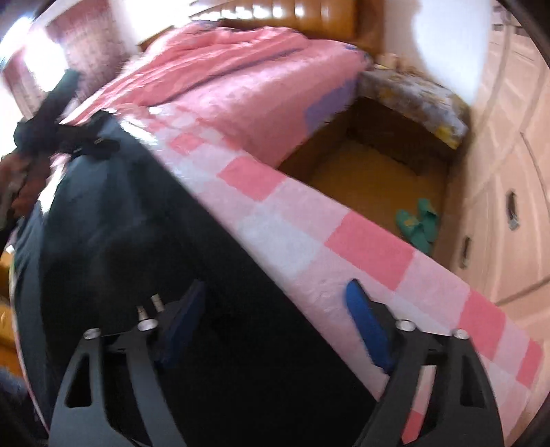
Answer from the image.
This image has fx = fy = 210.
Not the pixel distance, the real one: how far is the pants at column 138, row 241 from the spot at pixel column 139, row 253?
0.012 m
Any checked sheet in view?
yes
